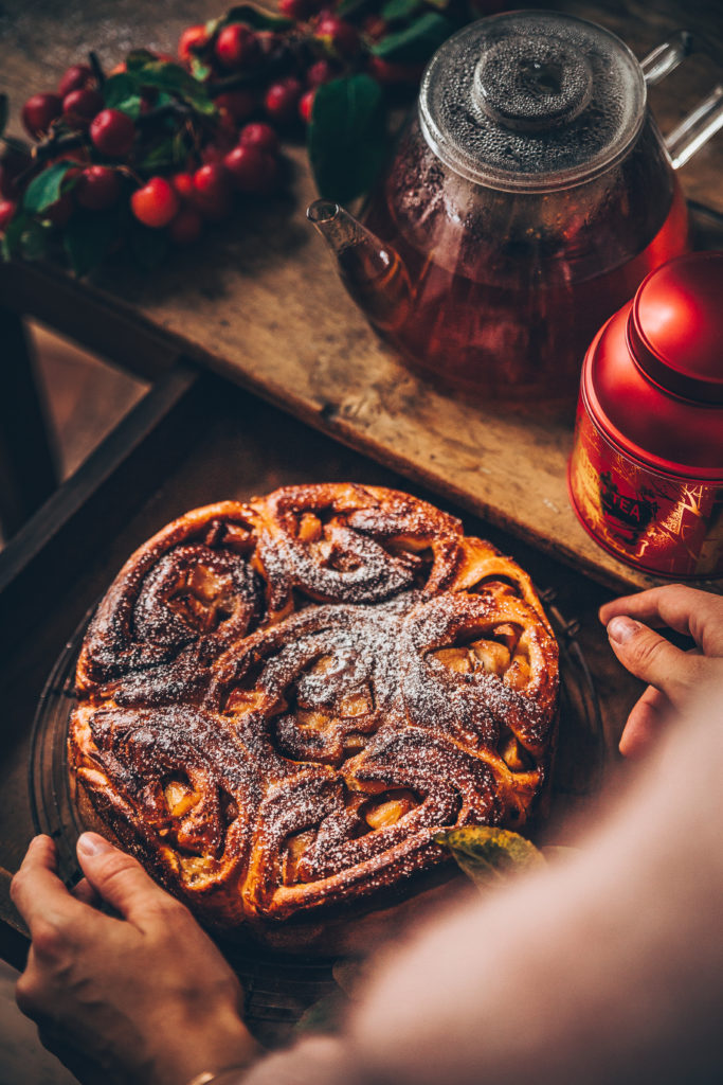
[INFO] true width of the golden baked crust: 23.2 centimeters
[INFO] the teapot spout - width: 3.0 centimeters
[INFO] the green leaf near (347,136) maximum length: 7.1 centimeters
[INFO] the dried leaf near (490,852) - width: 2.5 centimeters
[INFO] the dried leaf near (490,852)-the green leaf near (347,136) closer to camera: The dried leaf
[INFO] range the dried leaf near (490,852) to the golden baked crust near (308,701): 11.0 centimeters
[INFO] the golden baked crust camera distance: 59.3 centimeters
